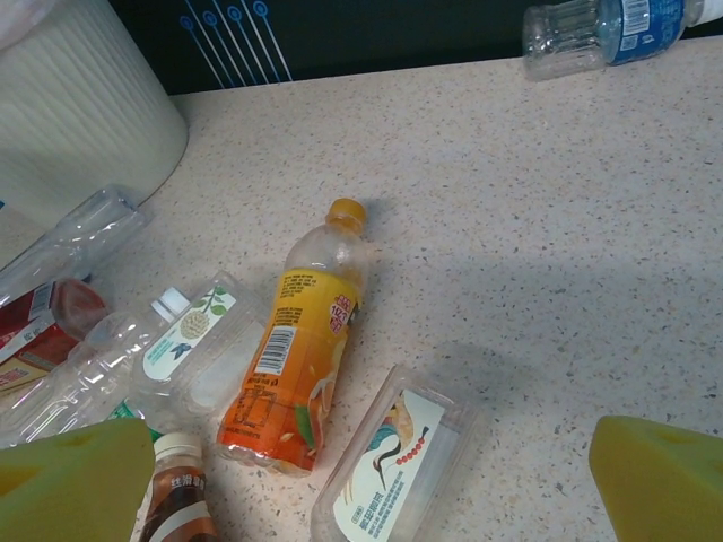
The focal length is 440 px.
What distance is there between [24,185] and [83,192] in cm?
5.0

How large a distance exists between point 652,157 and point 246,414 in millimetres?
357

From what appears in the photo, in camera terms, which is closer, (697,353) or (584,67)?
(697,353)

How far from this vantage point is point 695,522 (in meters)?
0.065

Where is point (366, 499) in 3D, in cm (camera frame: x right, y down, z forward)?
(0.2, 11.0, 21.6)

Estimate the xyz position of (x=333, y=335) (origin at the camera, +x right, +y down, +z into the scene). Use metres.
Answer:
(-0.019, 0.039, 0.290)

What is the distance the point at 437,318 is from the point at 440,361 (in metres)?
0.033

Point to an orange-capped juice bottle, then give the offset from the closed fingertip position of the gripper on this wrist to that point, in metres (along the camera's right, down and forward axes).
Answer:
(296, 350), offset (-0.043, 0.012, 0.181)

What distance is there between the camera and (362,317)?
34.3 cm

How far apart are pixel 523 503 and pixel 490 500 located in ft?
0.058

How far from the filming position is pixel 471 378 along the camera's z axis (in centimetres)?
29.3

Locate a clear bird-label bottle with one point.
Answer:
[395,463]

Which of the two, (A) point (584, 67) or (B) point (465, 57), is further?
(B) point (465, 57)

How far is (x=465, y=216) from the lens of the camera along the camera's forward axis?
368 millimetres

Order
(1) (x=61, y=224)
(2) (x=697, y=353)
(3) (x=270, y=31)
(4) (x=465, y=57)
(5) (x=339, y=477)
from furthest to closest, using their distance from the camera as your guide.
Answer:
(3) (x=270, y=31)
(4) (x=465, y=57)
(1) (x=61, y=224)
(2) (x=697, y=353)
(5) (x=339, y=477)

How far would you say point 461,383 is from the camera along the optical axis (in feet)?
0.963

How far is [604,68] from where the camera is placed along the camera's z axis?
1.363 ft

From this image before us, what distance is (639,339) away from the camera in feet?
0.907

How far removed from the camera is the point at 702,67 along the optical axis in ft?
1.257
